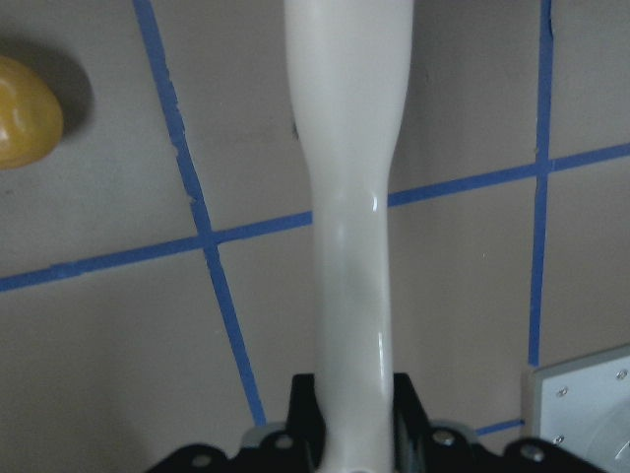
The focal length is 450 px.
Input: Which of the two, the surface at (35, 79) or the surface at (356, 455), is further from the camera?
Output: the surface at (35, 79)
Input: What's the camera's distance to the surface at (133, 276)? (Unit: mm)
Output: approx. 311 mm
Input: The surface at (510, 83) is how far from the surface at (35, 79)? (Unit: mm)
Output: approx. 287 mm
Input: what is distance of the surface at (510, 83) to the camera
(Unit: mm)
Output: approx. 305 mm
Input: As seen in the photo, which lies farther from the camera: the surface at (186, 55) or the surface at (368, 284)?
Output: the surface at (186, 55)
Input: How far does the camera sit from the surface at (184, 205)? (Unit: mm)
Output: approx. 298 mm
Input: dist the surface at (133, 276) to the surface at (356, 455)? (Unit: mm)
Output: approx. 227 mm
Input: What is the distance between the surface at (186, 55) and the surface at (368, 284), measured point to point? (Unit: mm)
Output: approx. 198 mm
